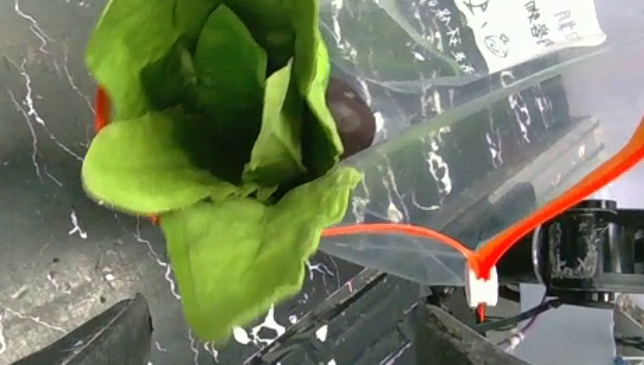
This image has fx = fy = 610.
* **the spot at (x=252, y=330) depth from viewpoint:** 40.1 centimetres
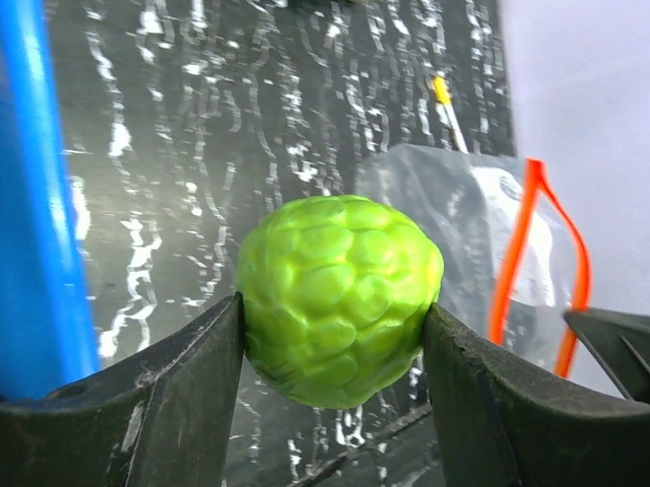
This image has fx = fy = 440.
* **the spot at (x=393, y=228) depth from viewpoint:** 13.2 centimetres
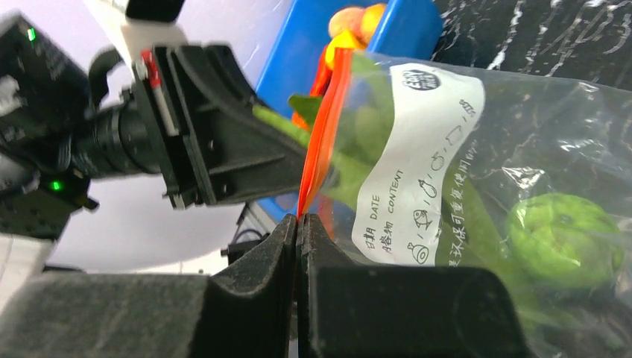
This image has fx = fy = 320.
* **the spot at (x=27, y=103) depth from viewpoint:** 18.8 centimetres
